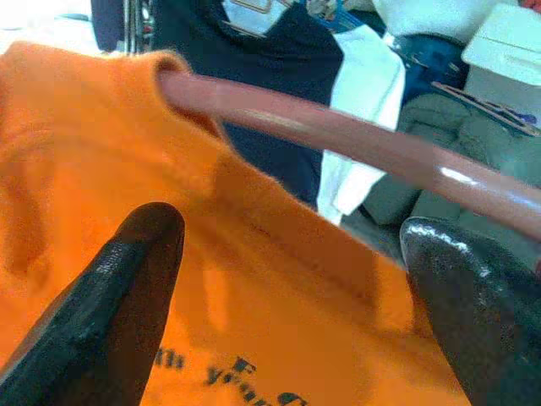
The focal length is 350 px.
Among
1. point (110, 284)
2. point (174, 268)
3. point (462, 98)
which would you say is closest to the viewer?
point (110, 284)

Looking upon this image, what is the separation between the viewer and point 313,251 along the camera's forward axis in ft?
0.324

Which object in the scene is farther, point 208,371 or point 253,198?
point 208,371

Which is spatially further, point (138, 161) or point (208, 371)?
point (208, 371)

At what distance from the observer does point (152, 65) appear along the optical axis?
8.4cm

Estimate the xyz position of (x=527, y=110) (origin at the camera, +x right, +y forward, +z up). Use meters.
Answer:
(0.763, 1.031, 0.273)

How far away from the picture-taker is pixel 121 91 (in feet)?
0.295

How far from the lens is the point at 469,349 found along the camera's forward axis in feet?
0.234

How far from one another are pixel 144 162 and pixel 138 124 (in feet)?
0.041

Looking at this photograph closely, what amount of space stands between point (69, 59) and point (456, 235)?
11.3 cm

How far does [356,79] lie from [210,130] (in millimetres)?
648

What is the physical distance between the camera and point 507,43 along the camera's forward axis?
1021mm

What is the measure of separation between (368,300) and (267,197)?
0.042m

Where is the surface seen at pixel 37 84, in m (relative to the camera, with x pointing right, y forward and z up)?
(-0.072, 0.103, 0.035)

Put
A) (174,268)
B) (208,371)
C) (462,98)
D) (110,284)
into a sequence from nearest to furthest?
(110,284)
(174,268)
(208,371)
(462,98)

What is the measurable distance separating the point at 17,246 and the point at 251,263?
3.63 inches

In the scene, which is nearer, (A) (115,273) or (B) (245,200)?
(A) (115,273)

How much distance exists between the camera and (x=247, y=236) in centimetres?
10.1

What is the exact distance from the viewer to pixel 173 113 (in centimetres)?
8.8

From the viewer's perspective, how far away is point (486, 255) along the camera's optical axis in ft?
0.235

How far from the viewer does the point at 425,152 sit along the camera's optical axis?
0.253 ft

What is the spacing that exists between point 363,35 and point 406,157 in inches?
25.76

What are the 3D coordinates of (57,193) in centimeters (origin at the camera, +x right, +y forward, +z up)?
(-7.6, 11.9, 0.3)
